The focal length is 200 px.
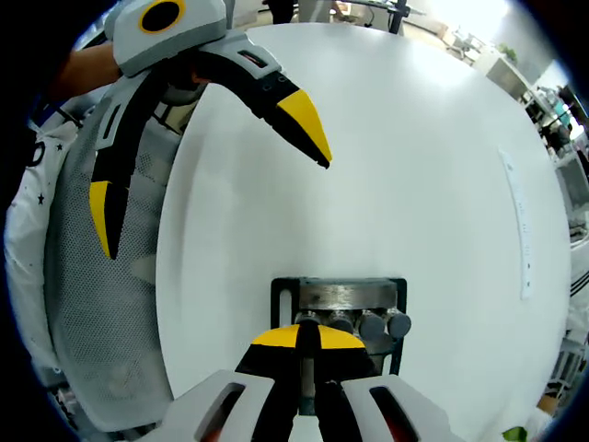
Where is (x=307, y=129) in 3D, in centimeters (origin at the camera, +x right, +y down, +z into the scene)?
(0.3, -5.9, 10.0)

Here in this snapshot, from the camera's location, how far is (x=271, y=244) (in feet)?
0.644

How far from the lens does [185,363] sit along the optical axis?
0.172 metres

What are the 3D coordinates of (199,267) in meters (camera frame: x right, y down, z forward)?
(-0.115, 0.038, 0.195)

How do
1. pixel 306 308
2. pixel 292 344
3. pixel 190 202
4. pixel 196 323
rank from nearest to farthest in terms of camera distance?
pixel 292 344 < pixel 306 308 < pixel 196 323 < pixel 190 202

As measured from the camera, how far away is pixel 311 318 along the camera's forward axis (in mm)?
132

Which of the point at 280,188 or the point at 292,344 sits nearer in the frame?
the point at 292,344

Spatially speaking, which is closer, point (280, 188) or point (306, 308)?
point (306, 308)

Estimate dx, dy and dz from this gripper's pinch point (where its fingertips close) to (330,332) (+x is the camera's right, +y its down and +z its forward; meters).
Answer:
(0.012, -0.007, -0.028)

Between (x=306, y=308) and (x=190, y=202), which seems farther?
(x=190, y=202)

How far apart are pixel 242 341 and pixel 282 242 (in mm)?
115

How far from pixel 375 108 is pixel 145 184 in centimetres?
34.5

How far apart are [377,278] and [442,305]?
3.89 inches

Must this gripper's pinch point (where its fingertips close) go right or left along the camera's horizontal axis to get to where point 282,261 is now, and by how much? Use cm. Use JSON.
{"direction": "left", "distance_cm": 2.4}

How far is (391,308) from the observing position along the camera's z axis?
138 millimetres

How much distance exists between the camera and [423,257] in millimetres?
187

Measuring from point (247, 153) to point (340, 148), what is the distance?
113mm

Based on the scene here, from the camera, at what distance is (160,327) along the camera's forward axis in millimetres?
181

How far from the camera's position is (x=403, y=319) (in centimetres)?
11.8

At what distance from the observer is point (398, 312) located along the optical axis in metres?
0.126

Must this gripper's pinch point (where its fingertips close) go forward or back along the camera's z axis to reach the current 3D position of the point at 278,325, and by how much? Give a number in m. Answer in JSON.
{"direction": "forward", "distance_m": 0.051}

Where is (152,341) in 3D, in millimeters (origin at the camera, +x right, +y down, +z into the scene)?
(-216, 154, 187)

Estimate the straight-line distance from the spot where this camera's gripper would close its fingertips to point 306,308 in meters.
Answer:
0.016

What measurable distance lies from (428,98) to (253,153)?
1.054ft

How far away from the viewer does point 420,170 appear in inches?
8.12

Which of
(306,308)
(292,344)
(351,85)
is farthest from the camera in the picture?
(351,85)

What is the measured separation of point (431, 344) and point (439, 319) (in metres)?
0.032
